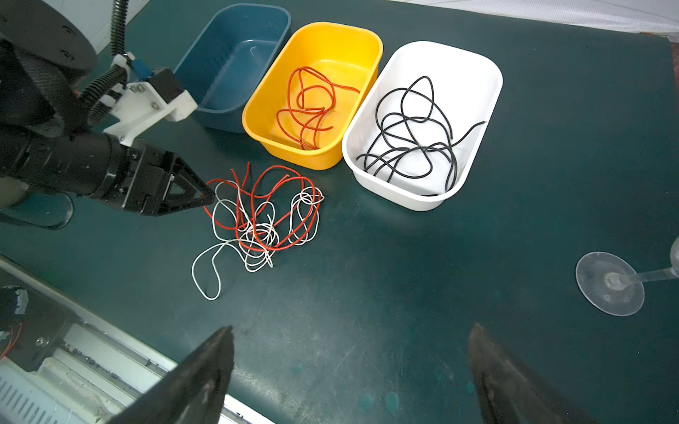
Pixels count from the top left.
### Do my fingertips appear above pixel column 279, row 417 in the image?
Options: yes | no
yes

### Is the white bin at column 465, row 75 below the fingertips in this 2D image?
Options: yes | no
no

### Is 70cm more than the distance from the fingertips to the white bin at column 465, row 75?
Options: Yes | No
Yes

